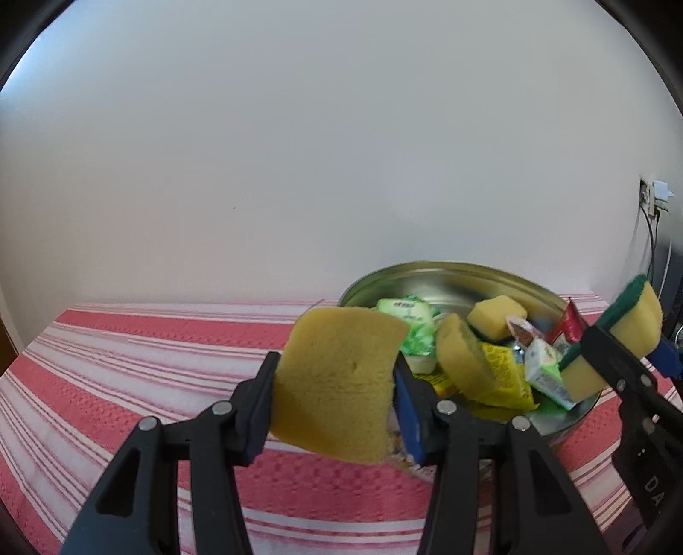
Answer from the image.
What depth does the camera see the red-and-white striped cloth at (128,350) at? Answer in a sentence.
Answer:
I'd say 0.253 metres.
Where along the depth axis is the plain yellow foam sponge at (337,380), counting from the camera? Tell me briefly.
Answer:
0.098 metres from the camera.
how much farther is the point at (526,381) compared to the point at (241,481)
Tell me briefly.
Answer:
0.039 metres more distance.
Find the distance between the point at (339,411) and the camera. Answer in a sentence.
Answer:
The depth is 0.094 metres.
